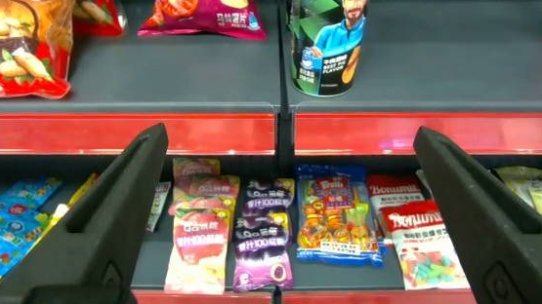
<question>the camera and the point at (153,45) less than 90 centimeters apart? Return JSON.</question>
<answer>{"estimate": true}</answer>
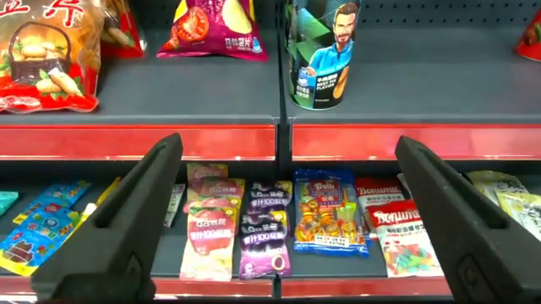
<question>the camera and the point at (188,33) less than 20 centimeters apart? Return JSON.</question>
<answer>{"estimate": false}</answer>
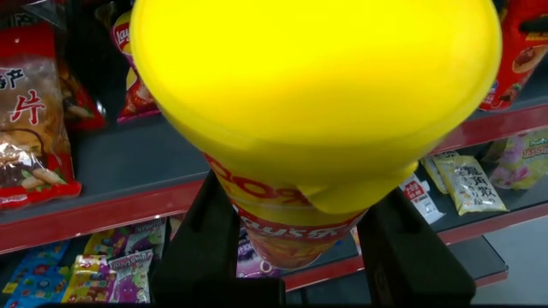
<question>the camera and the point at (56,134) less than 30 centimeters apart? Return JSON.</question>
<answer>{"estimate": false}</answer>
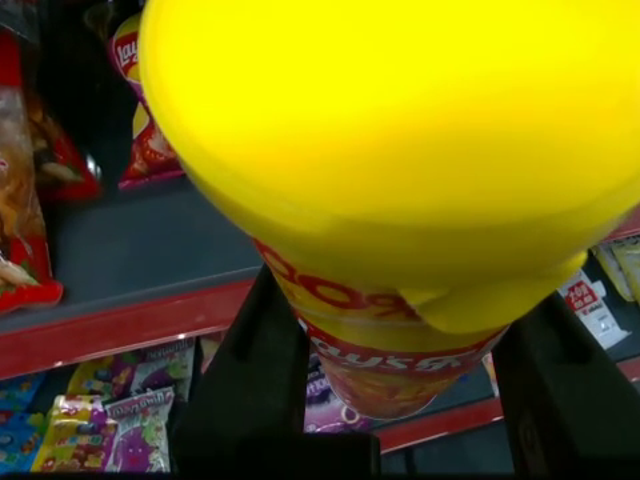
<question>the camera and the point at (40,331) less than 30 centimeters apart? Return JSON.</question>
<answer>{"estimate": false}</answer>
